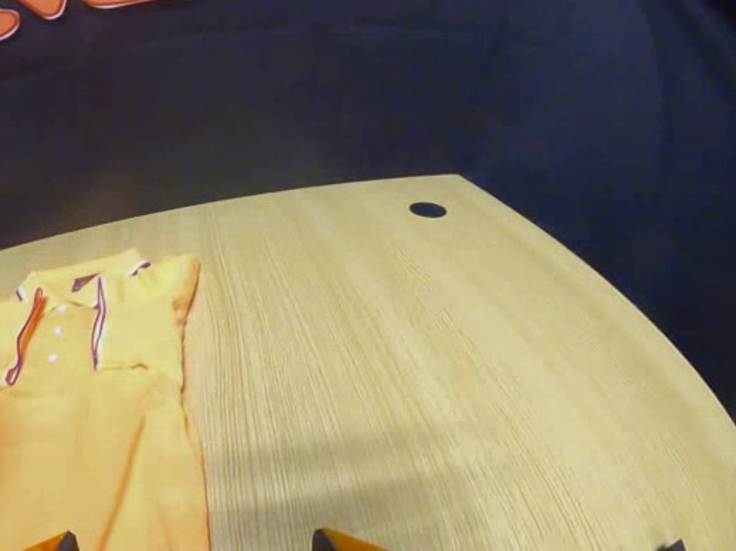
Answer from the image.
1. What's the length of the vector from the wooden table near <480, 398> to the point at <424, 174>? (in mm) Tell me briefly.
It comes to 519 mm.
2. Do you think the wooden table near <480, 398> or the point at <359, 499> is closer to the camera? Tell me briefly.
Looks like the point at <359, 499>.
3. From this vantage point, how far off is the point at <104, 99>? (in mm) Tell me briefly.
Maybe 497 mm.
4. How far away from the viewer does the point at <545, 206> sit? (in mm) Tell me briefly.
Around 888 mm.
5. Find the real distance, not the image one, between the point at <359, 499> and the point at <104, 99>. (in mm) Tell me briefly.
That's roughly 600 mm.
